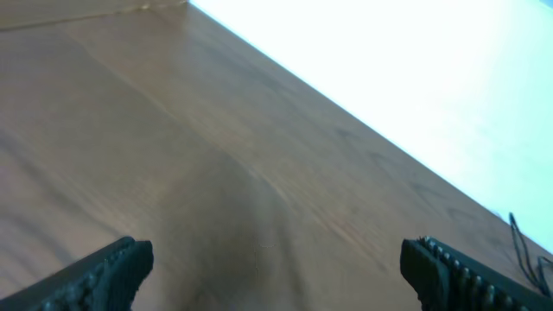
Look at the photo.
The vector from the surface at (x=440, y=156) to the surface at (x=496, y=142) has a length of 4.4 inches.
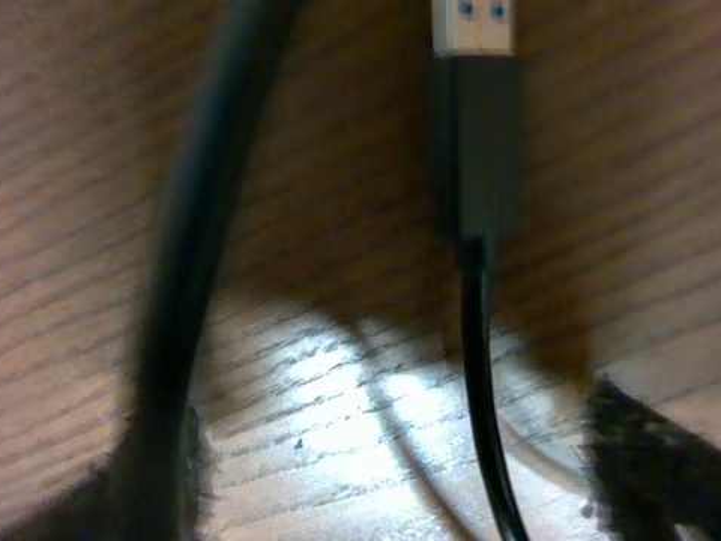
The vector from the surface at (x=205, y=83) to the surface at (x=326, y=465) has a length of 3.2 inches.
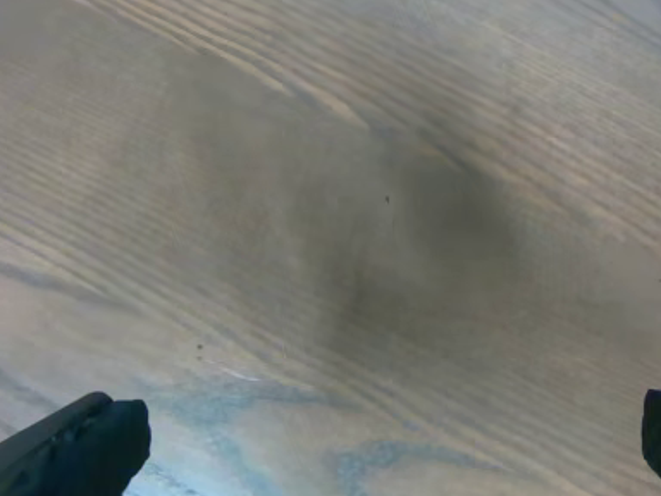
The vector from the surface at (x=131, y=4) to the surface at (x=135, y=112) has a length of 3.7 inches.
